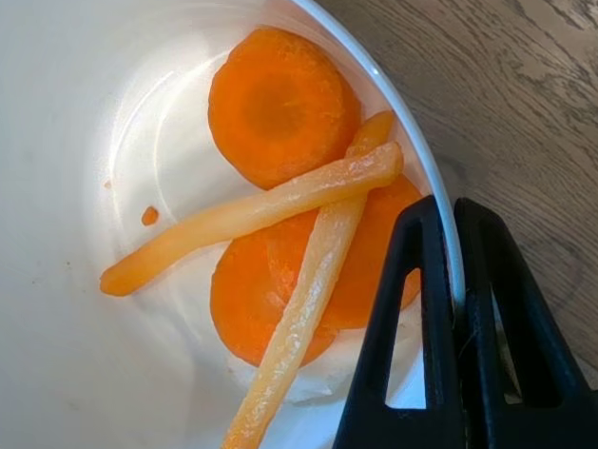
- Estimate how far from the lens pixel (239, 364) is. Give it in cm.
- ~17.4 cm
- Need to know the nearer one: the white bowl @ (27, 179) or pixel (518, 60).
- the white bowl @ (27, 179)
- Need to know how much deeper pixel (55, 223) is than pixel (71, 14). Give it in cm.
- ~2.8 cm
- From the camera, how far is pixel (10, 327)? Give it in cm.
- ~16.1 cm
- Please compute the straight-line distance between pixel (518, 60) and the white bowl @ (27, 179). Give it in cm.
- ~64.3 cm
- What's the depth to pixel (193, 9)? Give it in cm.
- ~14.1 cm
